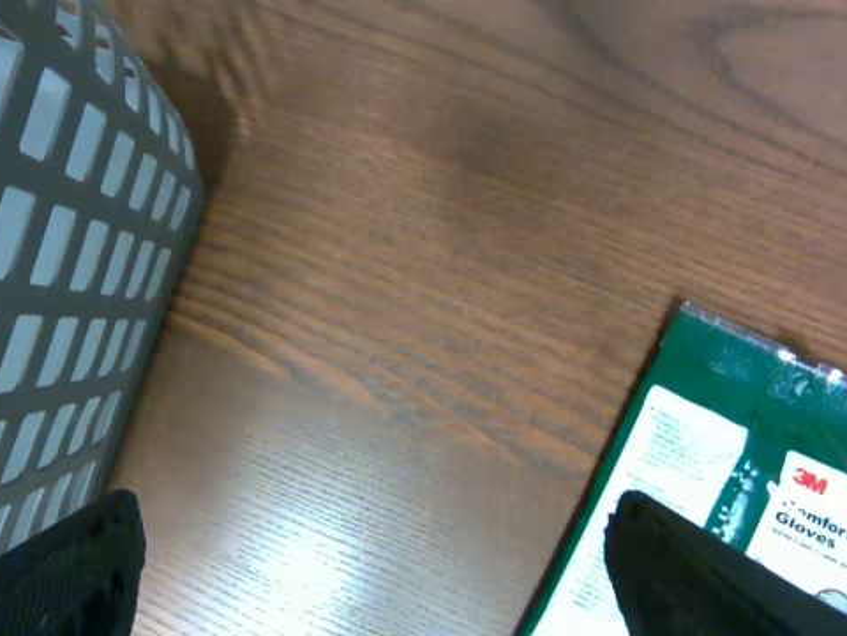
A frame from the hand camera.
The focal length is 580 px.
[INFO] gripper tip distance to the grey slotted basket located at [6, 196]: 13.5 cm.
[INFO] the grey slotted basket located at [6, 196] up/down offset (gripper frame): Up by 3.4 cm.
